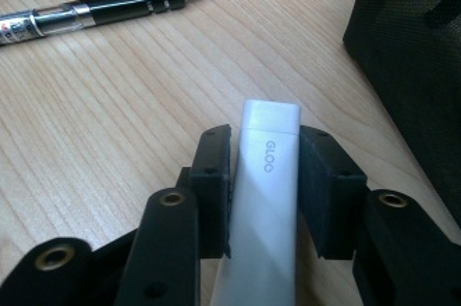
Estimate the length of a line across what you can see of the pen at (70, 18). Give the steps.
Actual size ~ 1.2 cm
Opposite edges: (67, 3), (73, 31)
Size in the image = sqrt((73 - 67)**2 + (31 - 3)**2) = 29 px
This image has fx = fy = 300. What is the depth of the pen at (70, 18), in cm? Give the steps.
Distance = focal length * actual size / size in the image = 300 * 1.2 / 29 = 12.4 cm
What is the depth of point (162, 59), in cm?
13.5
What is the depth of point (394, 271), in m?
0.053
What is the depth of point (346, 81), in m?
0.130
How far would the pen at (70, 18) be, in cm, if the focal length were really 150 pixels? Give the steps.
Distance = focal length * actual size / size in the image = 150 * 1.2 / 29 = 6.2 cm
